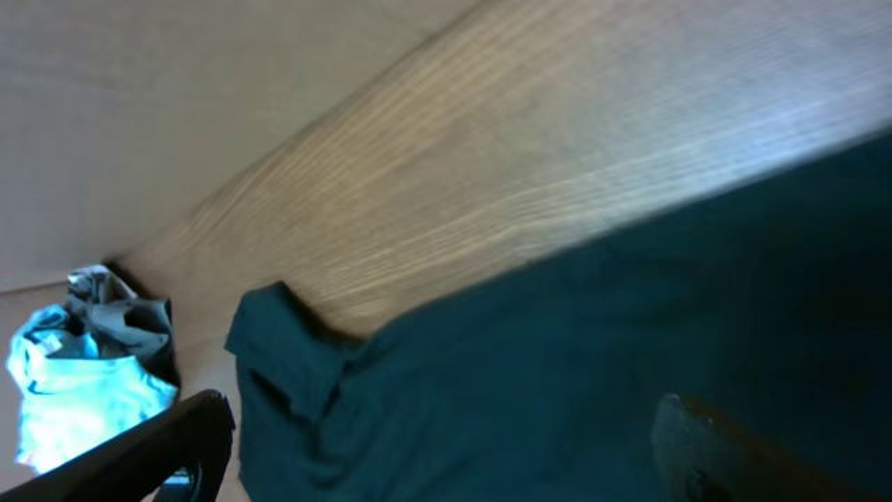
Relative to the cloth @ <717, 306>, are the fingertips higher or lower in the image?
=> lower
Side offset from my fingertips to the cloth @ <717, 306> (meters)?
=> right: 0.14 m
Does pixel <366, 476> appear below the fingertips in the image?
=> yes
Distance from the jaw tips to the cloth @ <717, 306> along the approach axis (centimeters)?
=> 12 cm
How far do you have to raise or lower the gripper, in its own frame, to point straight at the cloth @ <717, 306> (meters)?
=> down: 0.05 m
